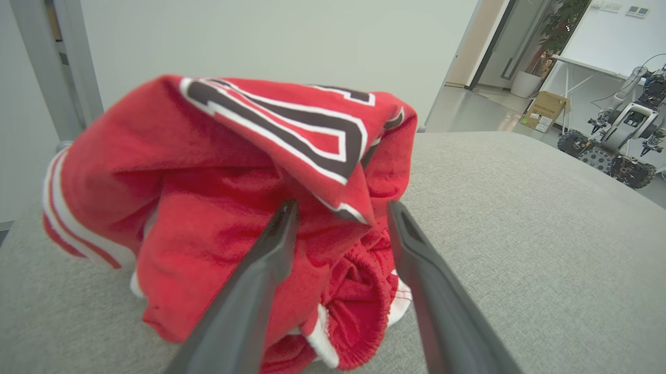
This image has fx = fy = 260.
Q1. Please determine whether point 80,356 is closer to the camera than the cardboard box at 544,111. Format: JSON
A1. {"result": true}

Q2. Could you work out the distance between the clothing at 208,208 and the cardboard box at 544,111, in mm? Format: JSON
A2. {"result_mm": 3235}

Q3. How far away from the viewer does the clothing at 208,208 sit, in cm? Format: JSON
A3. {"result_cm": 9.9}

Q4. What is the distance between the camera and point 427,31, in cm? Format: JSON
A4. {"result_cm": 73.4}

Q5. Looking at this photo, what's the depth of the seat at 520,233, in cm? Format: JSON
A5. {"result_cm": 29.8}

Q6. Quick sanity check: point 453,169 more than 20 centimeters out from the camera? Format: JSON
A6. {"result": true}

